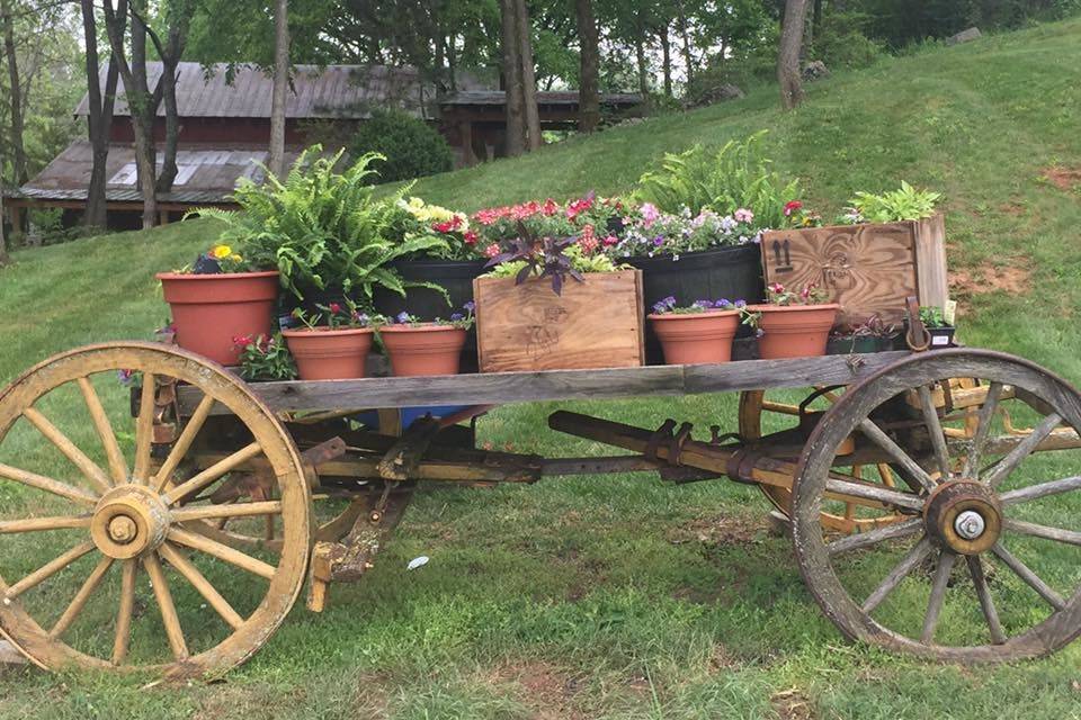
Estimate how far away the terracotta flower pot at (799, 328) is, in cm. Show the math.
Edges: (748, 308), (839, 307)
Actual size ~ 33.6 cm
Apparent size = sqrt((839 - 748)**2 + (308 - 307)**2) = 91 px
Focal length ~ 880 px
Depth = focal length * actual size / apparent size = 880 * 33.6 / 91 = 324.9 cm
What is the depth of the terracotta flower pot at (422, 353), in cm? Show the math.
Edges: (379, 336), (466, 333)
Actual size ~ 32.3 cm
Apparent size = sqrt((466 - 379)**2 + (336 - 333)**2) = 87 px
Depth = focal length * actual size / apparent size = 880 * 32.3 / 87 = 326.7 cm
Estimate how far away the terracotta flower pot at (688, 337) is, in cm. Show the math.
Edges: (648, 319), (739, 314)
Actual size ~ 33.7 cm
Apparent size = sqrt((739 - 648)**2 + (319 - 314)**2) = 91 px
Depth = focal length * actual size / apparent size = 880 * 33.7 / 91 = 325.9 cm
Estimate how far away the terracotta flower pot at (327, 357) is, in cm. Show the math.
Edges: (282, 335), (373, 334)
Actual size ~ 33.6 cm
Apparent size = sqrt((373 - 282)**2 + (335 - 334)**2) = 91 px
Depth = focal length * actual size / apparent size = 880 * 33.6 / 91 = 324.9 cm
